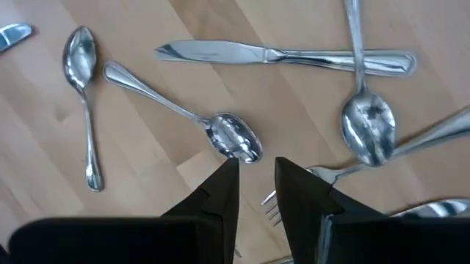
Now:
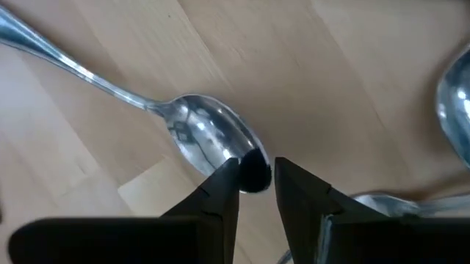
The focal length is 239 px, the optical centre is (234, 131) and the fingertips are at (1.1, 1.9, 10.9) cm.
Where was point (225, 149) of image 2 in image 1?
[238, 143]
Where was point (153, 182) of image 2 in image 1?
[197, 163]
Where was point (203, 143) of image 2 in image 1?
[226, 140]
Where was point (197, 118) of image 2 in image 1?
[223, 126]
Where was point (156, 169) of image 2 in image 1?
[199, 155]
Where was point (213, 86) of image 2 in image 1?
[231, 109]
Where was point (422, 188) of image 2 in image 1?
[341, 164]
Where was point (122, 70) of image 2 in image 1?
[181, 98]
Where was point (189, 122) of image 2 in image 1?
[218, 129]
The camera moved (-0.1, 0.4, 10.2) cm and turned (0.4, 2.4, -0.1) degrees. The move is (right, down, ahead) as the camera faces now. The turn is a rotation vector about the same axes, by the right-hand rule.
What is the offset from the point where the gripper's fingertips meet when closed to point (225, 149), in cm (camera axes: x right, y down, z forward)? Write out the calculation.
In image 1: (238, 143)
Lens distortion: small
With the camera's turn undone = (238, 143) rotated by (-0.4, -2.4, 0.1) degrees = (228, 145)
Parallax in y = 145 - 149 = -4 px, too small to triangulate
Estimated depth ≈ 11.1 cm
Right of the camera = (x - centre x) * depth / focal length = (225 - 234) * 11.1 / 239 = -0.4 cm
Down from the camera = (y - centre y) * depth / focal length = (149 - 131) * 11.1 / 239 = 0.8 cm
From the fingertips = (right, down, depth) - fingertips = (-0.4, 0.8, 11.1) - (1.1, 1.9, 10.9) = (-1.5, -1.1, 0.2) cm
Between the fingers? maybe
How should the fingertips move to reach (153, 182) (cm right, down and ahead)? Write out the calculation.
In image 1: (197, 163)
Lens distortion: small
With the camera's turn undone = (197, 163) rotated by (-0.4, -2.4, 0.1) degrees = (187, 165)
Parallax in x = 187 - 153 = 34 px
Pixels from centre = 187 - 234 = -47 px
Depth = (focal length * move right - pixels from centre * move ahead) / parallax = (239 * (-0.1) - (-47) * 10.2) / 34 = (-23.9 - (-479.4)) / 34 = 455.5 / 34 = 13.4 cm
Right of the camera = (x - centre x) * depth / focal length = (153 - 234) * 13.4 / 239 = -4.5 cm
Down from the camera = (y - centre y) * depth / focal length = (182 - 131) * 13.4 / 239 = 2.9 cm
From the fingertips = (right, down, depth) - fingertips = (-4.5, 2.9, 13.4) - (1.1, 1.9, 10.9) = (-5.6, 1.0, 2.5) cm
Between the fingers? no
